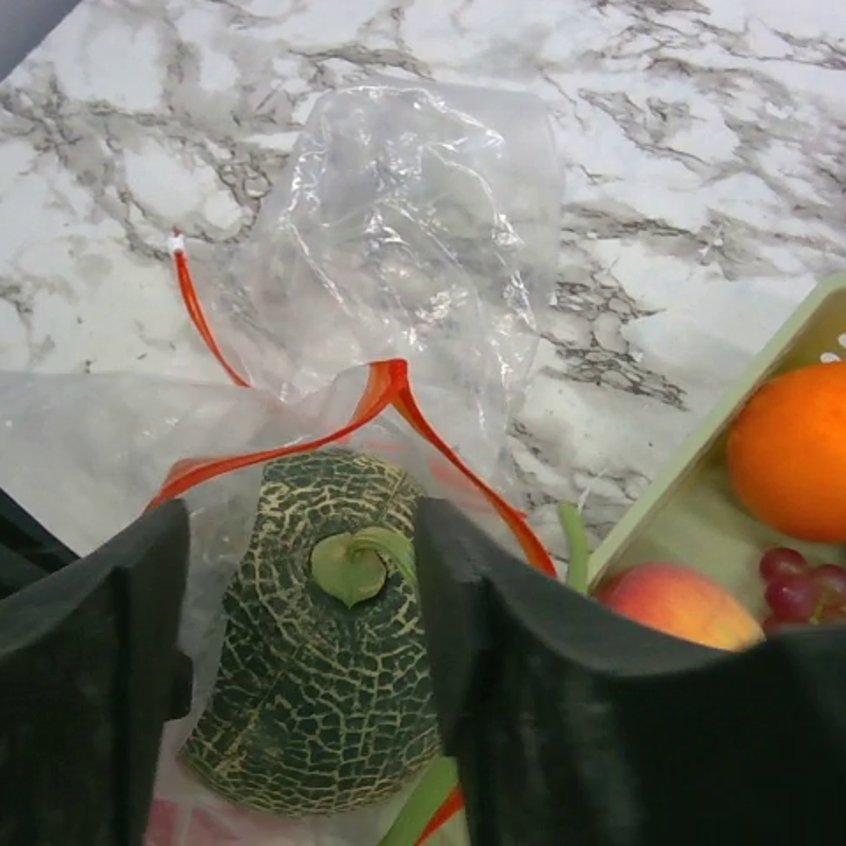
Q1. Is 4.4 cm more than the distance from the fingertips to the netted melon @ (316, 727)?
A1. No.

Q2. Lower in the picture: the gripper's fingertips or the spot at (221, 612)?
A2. In the picture, the spot at (221, 612) appears lower than the gripper's fingertips.

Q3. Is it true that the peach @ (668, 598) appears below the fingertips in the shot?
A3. Yes.

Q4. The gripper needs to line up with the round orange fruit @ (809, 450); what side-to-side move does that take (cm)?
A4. Best guess: 19.0 cm to the right.

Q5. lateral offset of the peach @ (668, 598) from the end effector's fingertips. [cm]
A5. Maybe 13.0 cm to the right.

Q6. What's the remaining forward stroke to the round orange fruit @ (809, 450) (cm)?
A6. 7.5 cm along the approach axis.

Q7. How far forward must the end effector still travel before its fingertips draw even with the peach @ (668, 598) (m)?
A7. Something like 0.029 m.

